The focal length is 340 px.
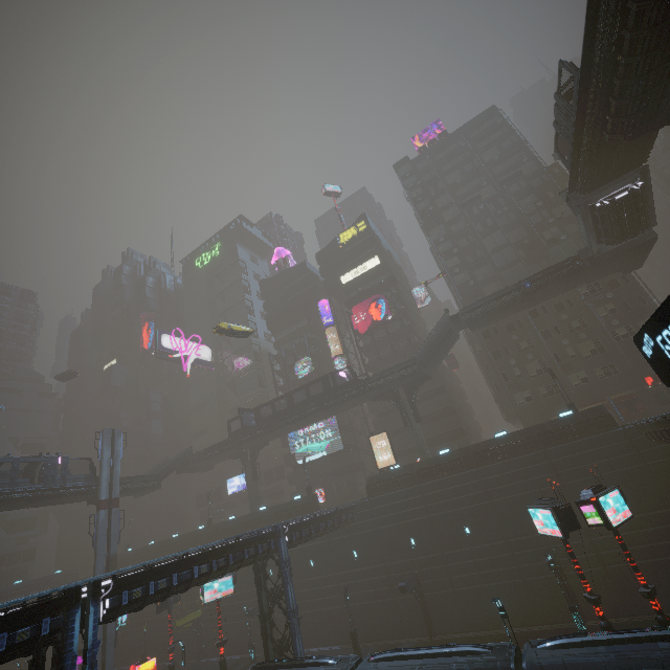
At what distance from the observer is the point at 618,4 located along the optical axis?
15.6m

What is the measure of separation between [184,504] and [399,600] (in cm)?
5827

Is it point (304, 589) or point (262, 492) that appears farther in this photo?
point (262, 492)

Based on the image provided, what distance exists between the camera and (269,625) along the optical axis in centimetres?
2473

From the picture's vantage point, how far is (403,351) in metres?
51.1

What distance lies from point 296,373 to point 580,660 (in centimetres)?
4436

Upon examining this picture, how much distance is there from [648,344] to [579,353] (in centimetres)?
3133

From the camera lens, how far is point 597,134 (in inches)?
880

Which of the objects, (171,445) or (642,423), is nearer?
(642,423)

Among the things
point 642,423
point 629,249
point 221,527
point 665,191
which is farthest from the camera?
point 665,191

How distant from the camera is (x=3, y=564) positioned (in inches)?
2933

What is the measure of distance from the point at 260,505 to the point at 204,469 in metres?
13.2

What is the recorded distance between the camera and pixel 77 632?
14.2 m

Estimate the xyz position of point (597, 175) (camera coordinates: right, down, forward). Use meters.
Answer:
(20.15, -12.26, 25.73)

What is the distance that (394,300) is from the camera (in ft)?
169

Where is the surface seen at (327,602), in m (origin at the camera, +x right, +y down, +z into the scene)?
(-0.83, 28.17, 35.28)

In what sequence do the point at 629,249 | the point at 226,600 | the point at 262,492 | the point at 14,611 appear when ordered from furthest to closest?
the point at 262,492 > the point at 226,600 > the point at 629,249 > the point at 14,611

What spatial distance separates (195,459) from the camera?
5128cm

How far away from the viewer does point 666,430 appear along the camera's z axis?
21.5 m

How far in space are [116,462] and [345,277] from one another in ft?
138

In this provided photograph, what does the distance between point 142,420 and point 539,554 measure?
81.0 metres

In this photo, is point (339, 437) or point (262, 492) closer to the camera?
point (339, 437)

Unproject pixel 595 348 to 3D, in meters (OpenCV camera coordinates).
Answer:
(30.24, 1.52, 38.94)
